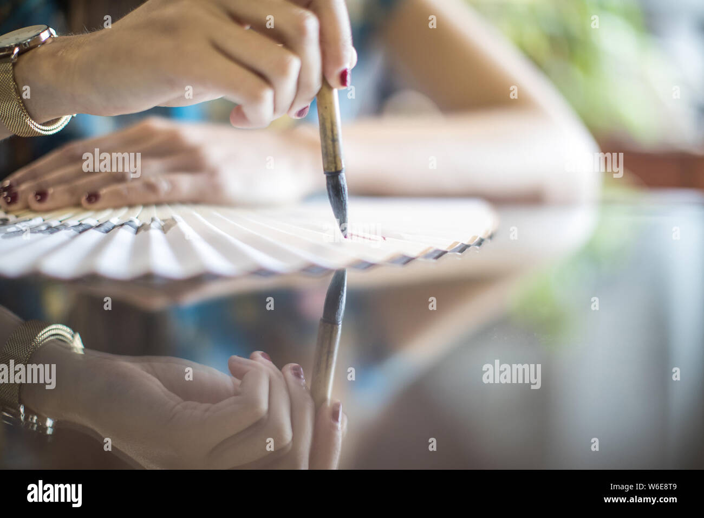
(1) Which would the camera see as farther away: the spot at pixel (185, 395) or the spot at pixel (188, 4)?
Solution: The spot at pixel (188, 4)
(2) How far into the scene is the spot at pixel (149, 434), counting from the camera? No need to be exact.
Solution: ~24 centimeters
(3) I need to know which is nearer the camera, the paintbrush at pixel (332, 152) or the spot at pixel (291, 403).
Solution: The spot at pixel (291, 403)
